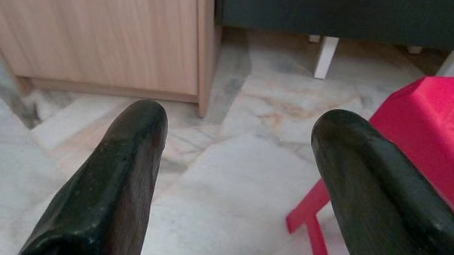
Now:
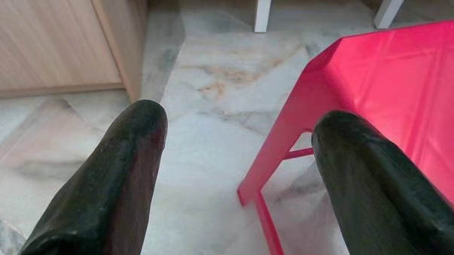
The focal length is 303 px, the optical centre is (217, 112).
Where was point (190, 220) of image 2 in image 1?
[239, 225]
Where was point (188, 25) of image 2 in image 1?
[255, 63]
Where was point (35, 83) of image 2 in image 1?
[127, 82]
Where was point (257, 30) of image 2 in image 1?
[316, 76]
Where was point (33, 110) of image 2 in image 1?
[115, 107]
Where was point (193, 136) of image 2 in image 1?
[249, 154]
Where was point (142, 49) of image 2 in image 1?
[214, 74]
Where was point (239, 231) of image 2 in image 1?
[282, 243]
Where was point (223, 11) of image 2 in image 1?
[287, 56]
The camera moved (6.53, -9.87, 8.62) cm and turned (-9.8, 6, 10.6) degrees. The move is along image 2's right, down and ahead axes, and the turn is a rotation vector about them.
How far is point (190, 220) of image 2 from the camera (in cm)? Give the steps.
Same point in image 1: (239, 225)
Lens distortion: small
With the camera's turn undone = (239, 225) rotated by (9.8, -6, -10.6) degrees = (222, 166)
Shift in y = 166 - 220 = -54 px
Pixels from centre = 166 - 112 = 54 px
Depth = (focal length * move down - pixels from centre * move ahead) / shift = (303 * (-9.87) - 54 * 8.62) / (-54) = (-2990.61 - 465.48) / (-54) = -3456.09 / (-54) = 64.0 cm
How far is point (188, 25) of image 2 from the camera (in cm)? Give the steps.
Same point in image 1: (255, 63)
Lens distortion: small
With the camera's turn undone = (255, 63) rotated by (9.8, -6, -10.6) degrees = (209, 5)
Shift in x = 209 - 188 = 21 px
Pixels from centre = 209 - 217 = -8 px
Depth = (focal length * move right - pixels from centre * move ahead) / shift = (303 * 6.53 - (-8) * 8.62) / 21 = (1978.59 - (-68.96)) / 21 = 2047.55 / 21 = 97.5 cm
